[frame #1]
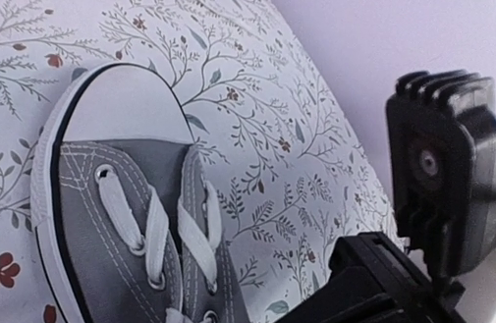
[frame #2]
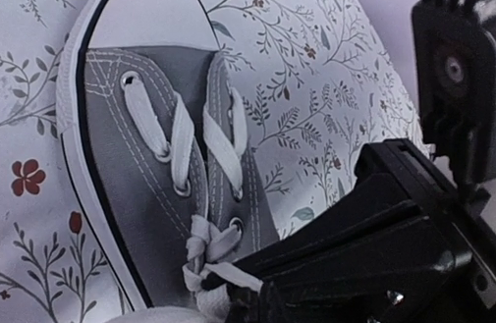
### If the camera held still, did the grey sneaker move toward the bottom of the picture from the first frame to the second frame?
no

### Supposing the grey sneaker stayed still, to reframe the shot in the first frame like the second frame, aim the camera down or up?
down

